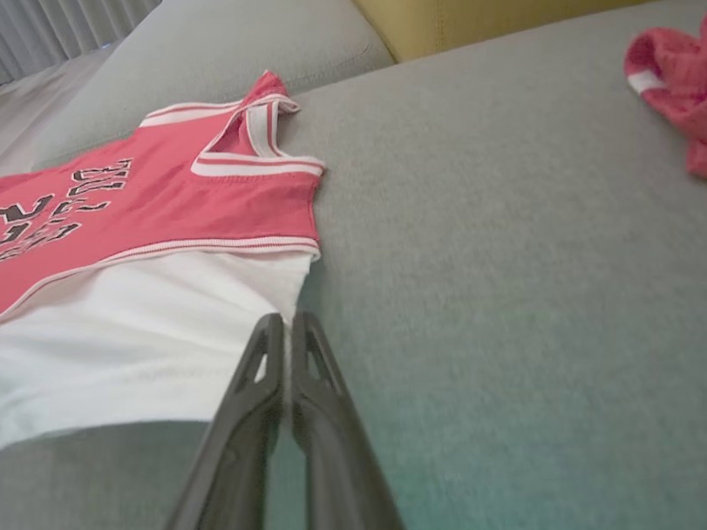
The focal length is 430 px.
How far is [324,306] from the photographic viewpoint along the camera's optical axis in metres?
0.19

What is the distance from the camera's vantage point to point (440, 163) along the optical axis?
24.7 centimetres

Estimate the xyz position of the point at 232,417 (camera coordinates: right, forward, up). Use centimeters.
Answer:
(-2.1, 7.0, -2.6)

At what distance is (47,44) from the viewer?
3.10m

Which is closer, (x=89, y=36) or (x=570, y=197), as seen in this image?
(x=570, y=197)

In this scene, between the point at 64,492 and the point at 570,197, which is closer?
the point at 64,492

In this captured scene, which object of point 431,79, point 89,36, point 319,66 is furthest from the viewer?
point 89,36

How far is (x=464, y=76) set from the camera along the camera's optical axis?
334 millimetres

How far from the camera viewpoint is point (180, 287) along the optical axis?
0.17 meters

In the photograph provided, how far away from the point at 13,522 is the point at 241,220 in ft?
0.53

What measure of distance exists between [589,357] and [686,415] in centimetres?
3.0

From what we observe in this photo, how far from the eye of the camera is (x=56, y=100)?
2295mm

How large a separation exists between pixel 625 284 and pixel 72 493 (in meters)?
0.22

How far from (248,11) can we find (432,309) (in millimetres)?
786

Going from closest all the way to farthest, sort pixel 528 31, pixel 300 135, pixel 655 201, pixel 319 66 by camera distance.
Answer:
pixel 655 201 < pixel 300 135 < pixel 528 31 < pixel 319 66

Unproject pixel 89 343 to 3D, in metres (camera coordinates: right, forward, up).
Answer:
(-0.101, 0.150, -0.030)

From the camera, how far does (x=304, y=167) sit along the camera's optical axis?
0.25 meters

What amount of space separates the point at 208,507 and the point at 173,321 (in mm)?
114

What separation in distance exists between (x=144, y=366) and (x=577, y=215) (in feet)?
0.62

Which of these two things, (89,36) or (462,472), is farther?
(89,36)

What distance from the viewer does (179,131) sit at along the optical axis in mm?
345

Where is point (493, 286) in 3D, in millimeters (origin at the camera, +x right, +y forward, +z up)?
(55, 182, -9)

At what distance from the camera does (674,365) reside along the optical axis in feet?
0.50
